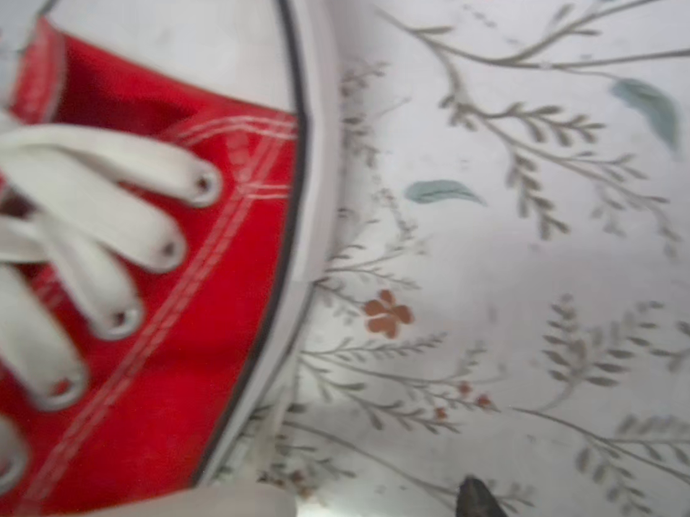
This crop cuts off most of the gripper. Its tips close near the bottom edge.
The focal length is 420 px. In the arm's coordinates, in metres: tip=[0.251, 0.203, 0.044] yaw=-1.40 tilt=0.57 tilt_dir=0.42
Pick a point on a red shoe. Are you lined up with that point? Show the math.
Red shoe: at (8, 459)
Where the gripper would land: (387, 456)
Error right in the picture ≈ -0.061 m
Error up in the picture ≈ 0.016 m
Picture right, in the arm's axes = (cos(yaw), sin(yaw)) = (cos(-1.40), sin(-1.40)) = (0.170, -0.985)
Picture up, in the arm's axes = (-sin(yaw), cos(yaw)) = (0.985, 0.170)
Move = error right × picture right + error up × picture up = -0.061 × (0.170, -0.985) + 0.016 × (0.985, 0.170) = (0.005, 0.063) m
Target = tip + move = (0.251, 0.203) + (0.005, 0.063) = (0.256, 0.266) m
Distance to move = √(0.005² + 0.063²) = 0.063 m
Lined up (within 0.02 m)? 0.063 ≥ 0.02, so no
